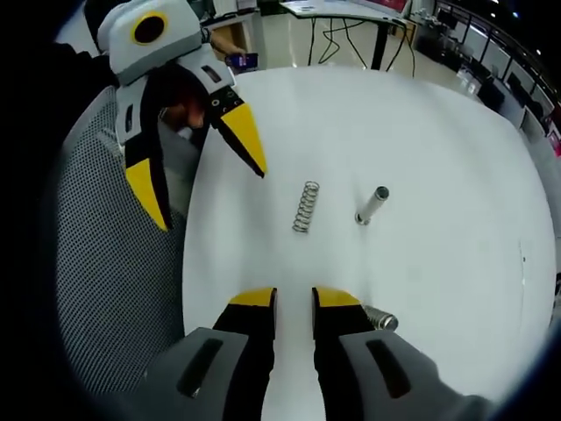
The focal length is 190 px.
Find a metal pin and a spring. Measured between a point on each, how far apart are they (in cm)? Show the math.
Metal pin: pixel (363, 217), depth ≈ 17.0 cm
Spring: pixel (302, 219), depth ≈ 18.2 cm
Offset across the image ≈ 5.8 cm
Depth offset = 18.2 - 17.0 = 1.2 cm
Distance = √(offset across the image² + depth offset²) = √(5.8² + 1.2²) = 5.9 cm
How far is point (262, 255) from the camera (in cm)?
17.4
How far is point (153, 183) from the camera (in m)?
0.086
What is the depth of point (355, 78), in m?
0.294
